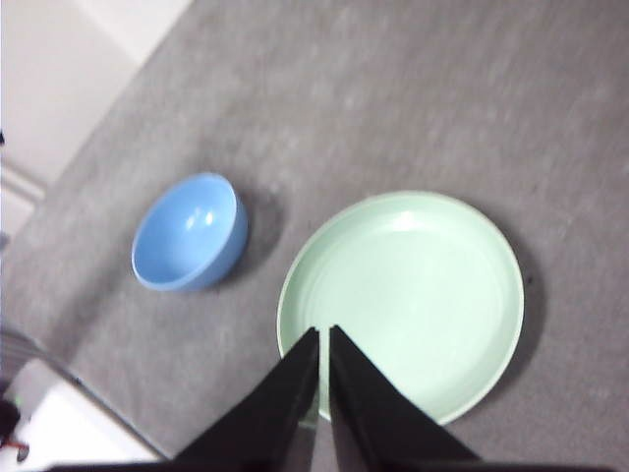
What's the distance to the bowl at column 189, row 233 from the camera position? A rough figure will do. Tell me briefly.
About 521mm.
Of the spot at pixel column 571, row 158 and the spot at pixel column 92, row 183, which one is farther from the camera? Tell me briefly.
That's the spot at pixel column 92, row 183.
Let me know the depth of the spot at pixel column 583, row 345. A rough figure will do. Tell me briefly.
299mm, roughly.
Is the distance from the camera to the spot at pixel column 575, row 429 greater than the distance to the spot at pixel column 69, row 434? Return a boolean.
false
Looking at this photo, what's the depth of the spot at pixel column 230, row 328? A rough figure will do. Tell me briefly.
Roughly 441mm from the viewpoint.
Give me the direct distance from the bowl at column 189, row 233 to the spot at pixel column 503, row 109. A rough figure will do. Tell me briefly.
It's about 362mm.
